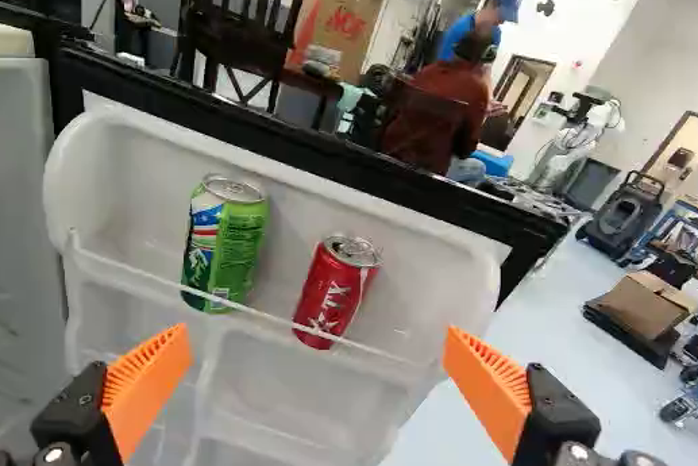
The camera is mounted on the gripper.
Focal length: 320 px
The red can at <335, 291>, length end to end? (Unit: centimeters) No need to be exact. About 11 centimeters.
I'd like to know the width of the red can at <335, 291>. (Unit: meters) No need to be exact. About 0.05 meters.
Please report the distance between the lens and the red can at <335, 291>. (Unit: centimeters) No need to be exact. About 27 centimeters.
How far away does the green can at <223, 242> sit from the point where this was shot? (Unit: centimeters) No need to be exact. About 25 centimeters.
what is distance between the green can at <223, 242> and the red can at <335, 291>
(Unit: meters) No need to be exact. About 0.10 meters.
